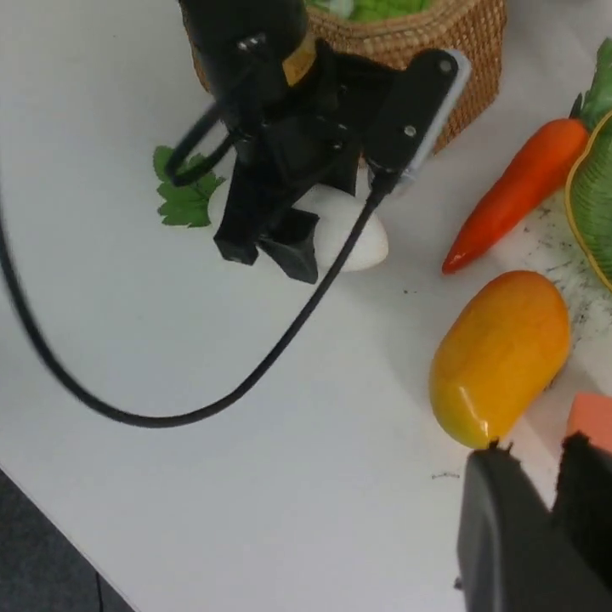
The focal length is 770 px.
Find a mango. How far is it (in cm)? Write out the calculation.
Position in the image: (501, 355)
Edge pixels: (439, 424), (556, 288)
Apparent size = sqrt((556 - 439)^2 + (424 - 288)^2) = 179 px
Physical size ≈ 11.1 cm
Depth = focal length * physical size / apparent size = 770 * 11.1 / 179 = 47.7 cm
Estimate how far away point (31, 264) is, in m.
0.649
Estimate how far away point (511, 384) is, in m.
0.443
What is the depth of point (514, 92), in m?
0.644
